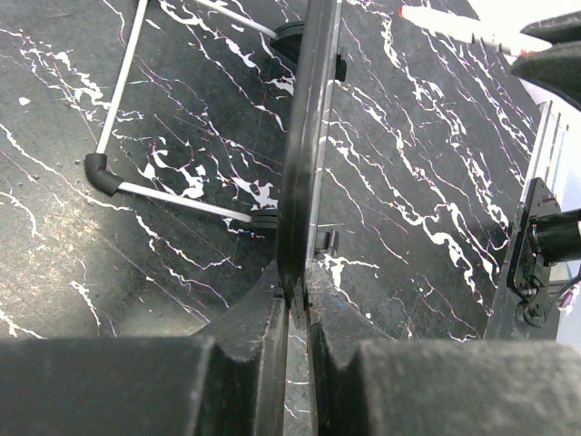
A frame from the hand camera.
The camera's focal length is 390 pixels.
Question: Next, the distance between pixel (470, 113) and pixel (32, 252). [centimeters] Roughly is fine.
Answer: 49 centimeters

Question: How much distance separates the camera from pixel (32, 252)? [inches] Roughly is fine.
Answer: 8 inches

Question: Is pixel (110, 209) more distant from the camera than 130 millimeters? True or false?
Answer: True

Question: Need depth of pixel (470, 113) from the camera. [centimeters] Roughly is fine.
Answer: 49 centimeters

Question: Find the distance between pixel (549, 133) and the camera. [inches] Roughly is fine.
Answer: 24 inches

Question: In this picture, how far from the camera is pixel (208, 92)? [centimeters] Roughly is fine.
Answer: 28 centimeters

